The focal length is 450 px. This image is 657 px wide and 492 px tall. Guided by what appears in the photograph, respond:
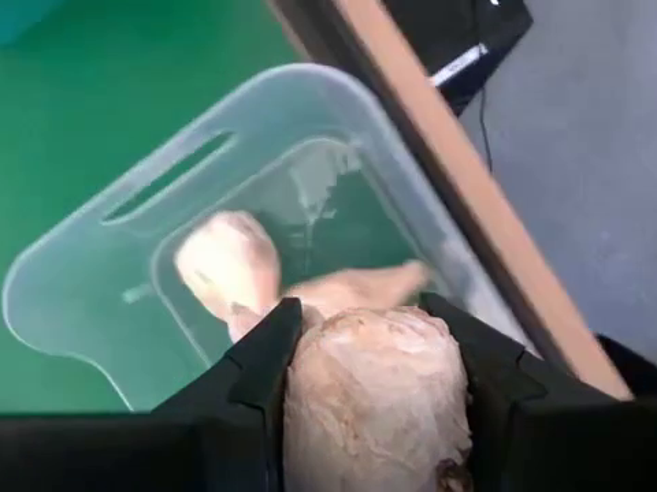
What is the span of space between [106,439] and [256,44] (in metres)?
0.212

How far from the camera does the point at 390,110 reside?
0.652 feet

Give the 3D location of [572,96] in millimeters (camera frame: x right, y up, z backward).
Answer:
(502, 309, -931)

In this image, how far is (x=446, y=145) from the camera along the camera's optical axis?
0.197m

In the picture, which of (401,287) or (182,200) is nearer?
(401,287)

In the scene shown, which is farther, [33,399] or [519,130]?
[519,130]

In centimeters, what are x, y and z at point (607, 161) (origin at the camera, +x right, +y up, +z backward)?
(57.2, 17.3, -93.4)

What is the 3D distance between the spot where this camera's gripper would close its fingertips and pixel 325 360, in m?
0.036

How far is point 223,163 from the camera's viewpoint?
0.719 ft

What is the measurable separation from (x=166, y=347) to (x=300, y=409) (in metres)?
0.181

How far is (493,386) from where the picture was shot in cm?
6.5

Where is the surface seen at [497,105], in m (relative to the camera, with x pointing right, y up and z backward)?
(0.356, 0.296, -0.949)

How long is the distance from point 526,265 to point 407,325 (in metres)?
0.138

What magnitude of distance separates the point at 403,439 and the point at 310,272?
0.507 ft

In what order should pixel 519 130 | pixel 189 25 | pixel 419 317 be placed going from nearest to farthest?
pixel 419 317 → pixel 189 25 → pixel 519 130

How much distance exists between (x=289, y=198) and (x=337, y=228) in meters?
0.028

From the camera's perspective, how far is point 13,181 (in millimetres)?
229

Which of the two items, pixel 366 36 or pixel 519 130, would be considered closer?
pixel 366 36

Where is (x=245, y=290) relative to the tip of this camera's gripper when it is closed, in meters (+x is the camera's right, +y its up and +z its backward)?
(-0.038, 0.000, -0.067)

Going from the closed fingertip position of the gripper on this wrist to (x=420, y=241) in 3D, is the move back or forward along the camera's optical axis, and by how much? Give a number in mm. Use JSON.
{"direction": "forward", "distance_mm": 104}

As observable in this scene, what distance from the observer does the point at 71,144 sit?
225 millimetres

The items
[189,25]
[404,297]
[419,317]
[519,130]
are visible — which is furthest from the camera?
[519,130]

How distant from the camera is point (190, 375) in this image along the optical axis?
0.232 metres

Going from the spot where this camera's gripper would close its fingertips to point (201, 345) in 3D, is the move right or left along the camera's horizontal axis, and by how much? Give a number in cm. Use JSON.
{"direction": "left", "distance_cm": 7.1}

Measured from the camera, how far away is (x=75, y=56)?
0.220 metres

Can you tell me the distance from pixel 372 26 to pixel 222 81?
0.250 feet

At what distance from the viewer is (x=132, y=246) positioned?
22.7 centimetres
